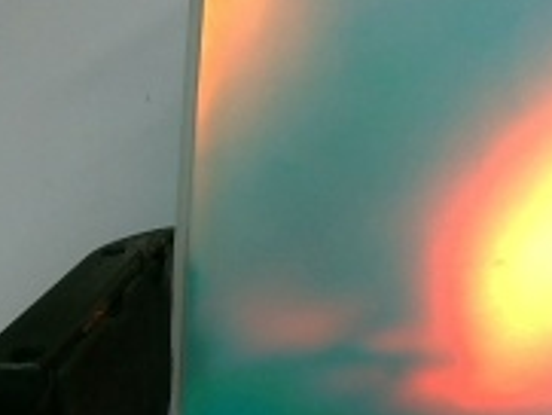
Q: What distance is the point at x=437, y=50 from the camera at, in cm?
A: Depth: 7.9 centimetres.
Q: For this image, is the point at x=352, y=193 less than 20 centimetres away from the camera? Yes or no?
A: yes
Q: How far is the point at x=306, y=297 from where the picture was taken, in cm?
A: Roughly 7.8 centimetres.
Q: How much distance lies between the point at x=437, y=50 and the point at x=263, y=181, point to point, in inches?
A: Approximately 1.0 inches.
